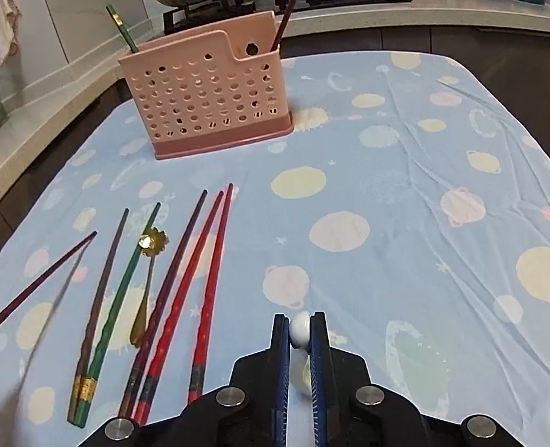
Guess how far the spot at <203, 277> is from the lens. Answer in m. 0.286 m.
In three-dimensional space, how far apart are the spot at <203, 277> and the spot at <54, 313> (m)? 0.159 m.
What's farther from the viewpoint: the spot at <58, 327> or the spot at <141, 21>? The spot at <141, 21>.
Give the depth of the spot at <54, 313> relative to the camera. Answer in m. 0.290 m.
Need the closer of the spot at <7, 218> and the spot at <32, 39> to the camera. The spot at <7, 218>.
camera to the spot at <488, 275> distance pls
Answer in m. 0.228 m.
